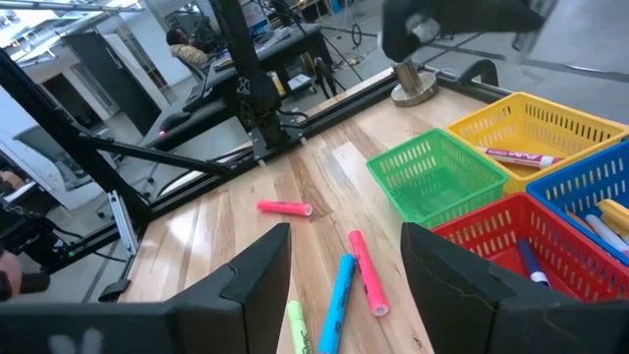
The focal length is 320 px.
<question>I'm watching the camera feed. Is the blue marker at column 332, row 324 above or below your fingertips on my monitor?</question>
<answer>Below</answer>
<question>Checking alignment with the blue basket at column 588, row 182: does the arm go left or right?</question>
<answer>Right</answer>
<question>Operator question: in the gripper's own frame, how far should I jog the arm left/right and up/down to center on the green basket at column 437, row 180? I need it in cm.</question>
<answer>Right 15.8 cm, down 10.2 cm</answer>
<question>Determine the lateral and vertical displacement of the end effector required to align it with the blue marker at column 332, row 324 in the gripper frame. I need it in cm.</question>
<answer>Right 0.6 cm, down 19.5 cm</answer>
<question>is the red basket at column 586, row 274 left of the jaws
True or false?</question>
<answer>False</answer>
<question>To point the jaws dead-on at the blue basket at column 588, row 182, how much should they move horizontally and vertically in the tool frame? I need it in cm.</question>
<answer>Right 24.7 cm, down 5.3 cm</answer>
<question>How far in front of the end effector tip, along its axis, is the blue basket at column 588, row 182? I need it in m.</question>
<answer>Approx. 0.183 m</answer>
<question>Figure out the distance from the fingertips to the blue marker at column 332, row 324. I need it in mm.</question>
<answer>Approx. 247 mm</answer>
